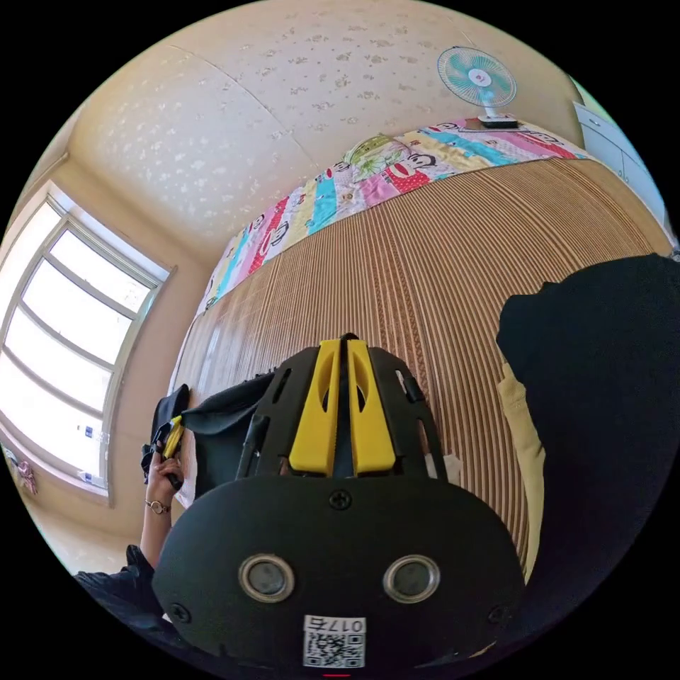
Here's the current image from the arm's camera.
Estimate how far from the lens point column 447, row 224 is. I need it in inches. 14.3 in
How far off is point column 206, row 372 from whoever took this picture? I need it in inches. 26.4 in
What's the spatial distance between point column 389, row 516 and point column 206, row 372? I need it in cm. 83.2 cm
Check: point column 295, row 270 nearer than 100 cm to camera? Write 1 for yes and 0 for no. 1
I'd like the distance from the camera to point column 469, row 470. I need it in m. 0.188 m
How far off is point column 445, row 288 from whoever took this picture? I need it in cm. 31.4 cm
